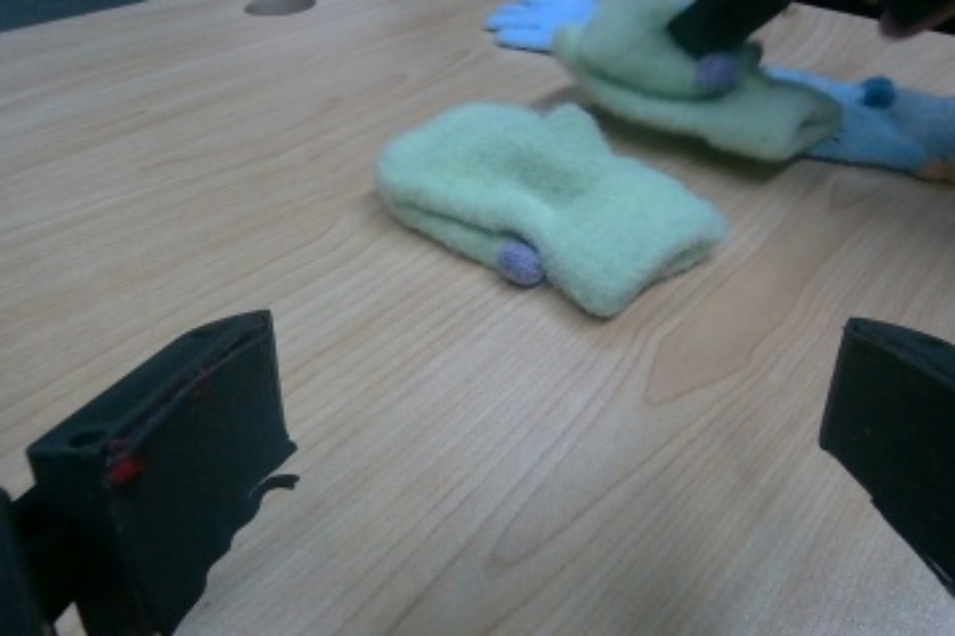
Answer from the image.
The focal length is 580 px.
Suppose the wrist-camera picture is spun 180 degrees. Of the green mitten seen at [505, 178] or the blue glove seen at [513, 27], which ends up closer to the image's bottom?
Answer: the blue glove
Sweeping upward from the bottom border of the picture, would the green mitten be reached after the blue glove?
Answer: no
